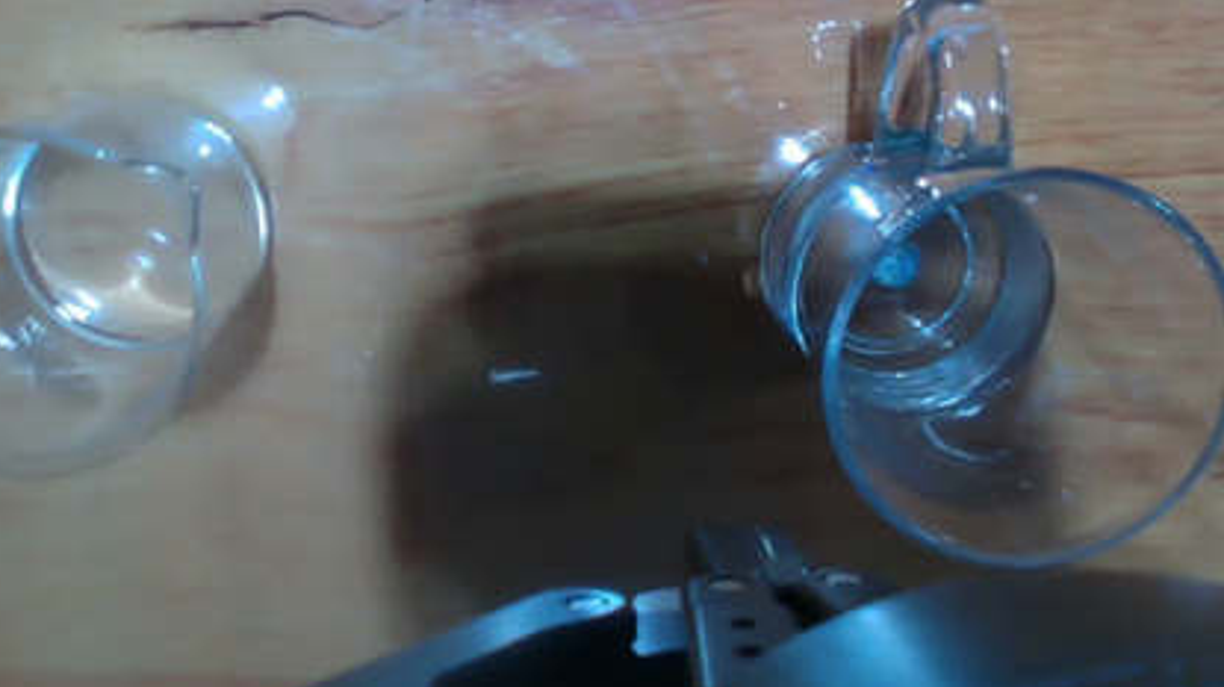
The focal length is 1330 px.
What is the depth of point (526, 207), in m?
0.419
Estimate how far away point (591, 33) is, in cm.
40.8
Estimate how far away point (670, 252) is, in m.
0.422
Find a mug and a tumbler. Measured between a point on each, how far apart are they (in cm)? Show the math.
Mug: at (1001, 352), depth ≈ 39.8 cm
Tumbler: at (57, 290), depth ≈ 42.3 cm
Offset across the image ≈ 29.0 cm
Depth offset = 42.3 − 39.8 = 2.5 cm
Distance = √(offset across the image² + depth offset²) = √(29.0² + 2.5²) = 29.1 cm
